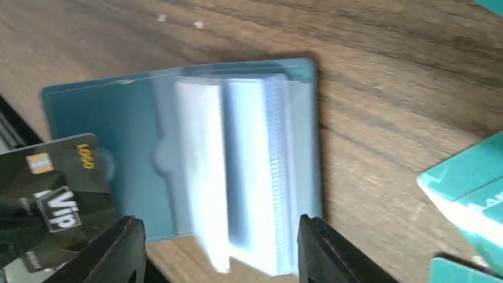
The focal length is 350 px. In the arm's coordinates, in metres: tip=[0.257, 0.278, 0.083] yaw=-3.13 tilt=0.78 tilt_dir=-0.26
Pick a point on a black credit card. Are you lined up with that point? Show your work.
Black credit card: pixel (49, 182)
Spot straight below the gripper: (342, 162)
Gap right in the picture: about -0.111 m
Gap up in the picture: about -0.019 m
Picture right, in the arm's axes = (cos(yaw), sin(yaw)) = (cos(-3.13), sin(-3.13)) = (-1.000, -0.012)
Picture up, in the arm's axes = (-sin(yaw), cos(yaw)) = (0.012, -1.000)
Move = gap right * picture right + gap up * picture up = -0.111 * (-1.000, -0.012) + (-0.019) * (0.012, -1.000) = (0.111, 0.020) m
New position = tip + move = (0.257, 0.278) + (0.111, 0.020) = (0.368, 0.298) m
Length of the move = sqrt(0.111^2 + 0.020^2) = 0.113 m
Lined up (within 0.02 m)? 0.113 >= 0.02, so no
